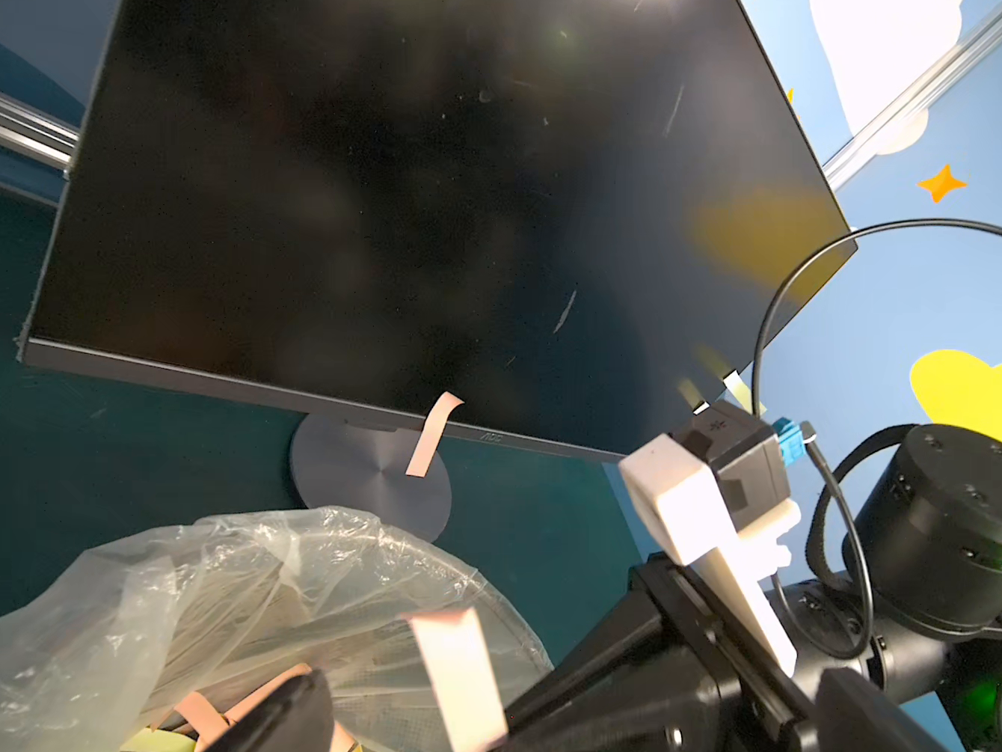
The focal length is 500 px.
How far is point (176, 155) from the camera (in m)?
0.22
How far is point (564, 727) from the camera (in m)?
0.17
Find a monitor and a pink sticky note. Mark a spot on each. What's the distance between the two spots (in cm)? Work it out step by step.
Monitor: pixel (444, 159), depth ≈ 27.8 cm
Pink sticky note: pixel (449, 633), depth ≈ 15.1 cm
Difference across the image ≈ 19.1 cm
Depth difference = 27.8 - 15.1 = 12.7 cm
Distance = sqrt(difference across the image^2 + depth difference^2) = sqrt(19.1^2 + 12.7^2) = 22.9 cm
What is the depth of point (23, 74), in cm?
43.6
